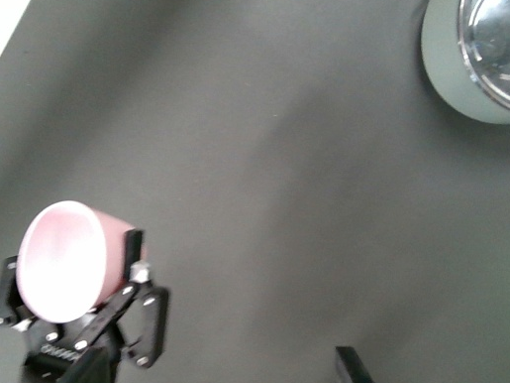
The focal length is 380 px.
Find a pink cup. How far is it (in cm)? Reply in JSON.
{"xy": [70, 265], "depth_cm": 31.9}
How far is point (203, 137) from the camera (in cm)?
61.5
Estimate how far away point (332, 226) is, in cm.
62.8
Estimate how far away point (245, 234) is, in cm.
64.6
